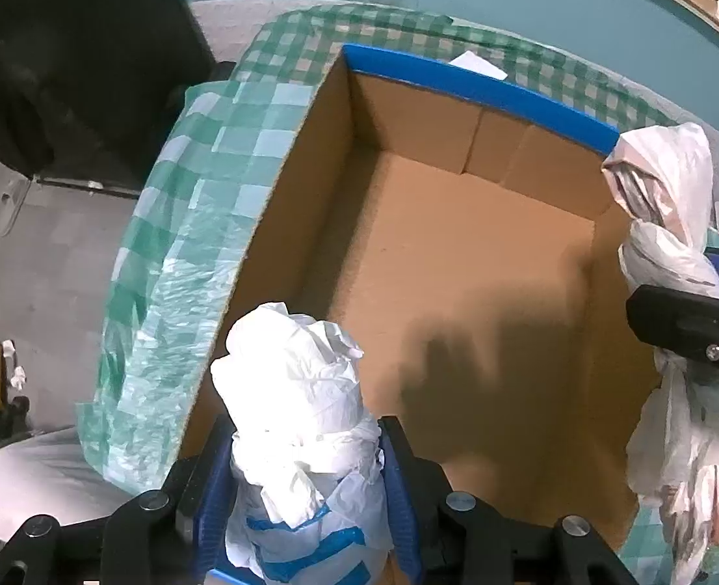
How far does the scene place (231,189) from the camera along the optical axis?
1.027 feet

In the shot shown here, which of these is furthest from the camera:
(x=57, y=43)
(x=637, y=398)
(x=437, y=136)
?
(x=57, y=43)

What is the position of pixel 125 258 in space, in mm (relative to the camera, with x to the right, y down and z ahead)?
(-189, -31, 284)

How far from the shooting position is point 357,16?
0.754 meters

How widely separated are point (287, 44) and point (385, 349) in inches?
31.82

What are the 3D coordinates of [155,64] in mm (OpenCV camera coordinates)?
(-482, -585, 784)

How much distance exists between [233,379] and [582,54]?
3.331 feet

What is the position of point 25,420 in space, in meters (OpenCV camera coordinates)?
(-1.081, 0.405, 0.911)

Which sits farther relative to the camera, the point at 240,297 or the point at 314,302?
the point at 314,302

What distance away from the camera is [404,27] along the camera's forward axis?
760mm

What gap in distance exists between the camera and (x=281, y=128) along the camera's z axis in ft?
1.077

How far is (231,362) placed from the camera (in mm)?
92

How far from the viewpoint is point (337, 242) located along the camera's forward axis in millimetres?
299

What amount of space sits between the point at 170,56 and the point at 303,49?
36.7 cm

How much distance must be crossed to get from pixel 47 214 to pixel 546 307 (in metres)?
1.558

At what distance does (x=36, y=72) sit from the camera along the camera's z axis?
0.461 meters

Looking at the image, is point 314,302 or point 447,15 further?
point 447,15

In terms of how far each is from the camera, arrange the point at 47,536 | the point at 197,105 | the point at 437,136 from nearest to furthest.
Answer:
the point at 47,536 < the point at 437,136 < the point at 197,105

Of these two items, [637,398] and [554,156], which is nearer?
[637,398]

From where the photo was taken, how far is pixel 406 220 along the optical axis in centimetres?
30.3

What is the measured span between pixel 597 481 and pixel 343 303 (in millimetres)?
210

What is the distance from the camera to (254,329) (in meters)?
0.094

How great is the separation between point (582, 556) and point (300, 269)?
0.791 ft
